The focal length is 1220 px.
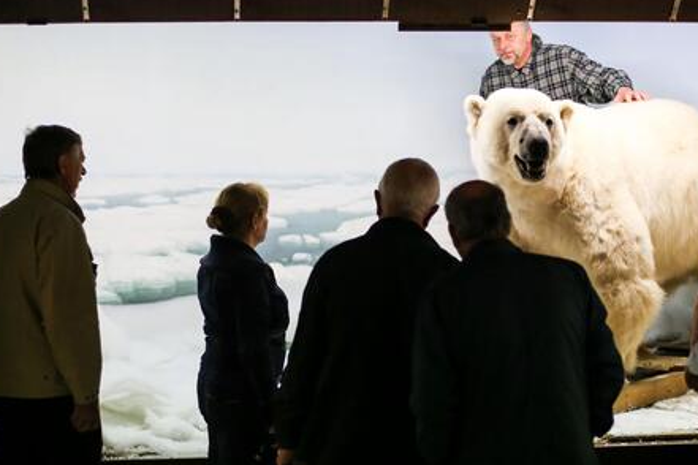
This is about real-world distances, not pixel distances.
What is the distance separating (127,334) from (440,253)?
5.46 ft

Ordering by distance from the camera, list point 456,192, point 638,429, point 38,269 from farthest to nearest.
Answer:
1. point 638,429
2. point 38,269
3. point 456,192

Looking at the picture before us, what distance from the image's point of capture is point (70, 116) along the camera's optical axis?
480cm

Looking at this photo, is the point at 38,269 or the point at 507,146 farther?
the point at 507,146

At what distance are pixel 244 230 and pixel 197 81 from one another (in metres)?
0.74

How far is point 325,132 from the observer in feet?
16.1

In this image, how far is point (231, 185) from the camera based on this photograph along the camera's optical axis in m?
4.60

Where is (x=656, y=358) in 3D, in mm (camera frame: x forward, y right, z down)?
(5019, 1272, 522)

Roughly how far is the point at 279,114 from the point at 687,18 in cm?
167

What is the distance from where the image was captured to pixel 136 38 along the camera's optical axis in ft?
15.8

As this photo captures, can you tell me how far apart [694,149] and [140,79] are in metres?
2.27

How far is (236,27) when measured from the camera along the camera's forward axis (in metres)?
4.83

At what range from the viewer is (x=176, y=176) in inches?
191

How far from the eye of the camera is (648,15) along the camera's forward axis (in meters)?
4.80

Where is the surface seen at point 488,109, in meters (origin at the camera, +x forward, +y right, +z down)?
(4.93, 0.56, -0.50)

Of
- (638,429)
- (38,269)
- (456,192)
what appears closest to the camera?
(456,192)

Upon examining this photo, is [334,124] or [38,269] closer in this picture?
[38,269]

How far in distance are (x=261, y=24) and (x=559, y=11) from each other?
1168 millimetres

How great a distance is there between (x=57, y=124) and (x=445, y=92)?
5.00ft

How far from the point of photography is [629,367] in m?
4.99

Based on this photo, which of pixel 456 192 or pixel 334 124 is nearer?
pixel 456 192

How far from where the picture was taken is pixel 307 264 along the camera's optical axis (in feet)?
16.2

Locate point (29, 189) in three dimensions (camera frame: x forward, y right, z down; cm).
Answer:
(425, -109, -15)
